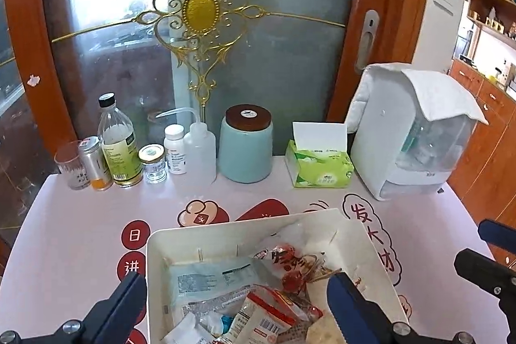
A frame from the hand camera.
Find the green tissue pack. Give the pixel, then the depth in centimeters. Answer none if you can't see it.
<320, 163>, 48cm
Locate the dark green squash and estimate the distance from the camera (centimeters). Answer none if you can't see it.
none
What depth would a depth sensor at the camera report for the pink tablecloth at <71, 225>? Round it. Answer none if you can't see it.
43cm.
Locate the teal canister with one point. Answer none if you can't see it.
<246, 143>
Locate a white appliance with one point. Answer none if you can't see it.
<413, 134>
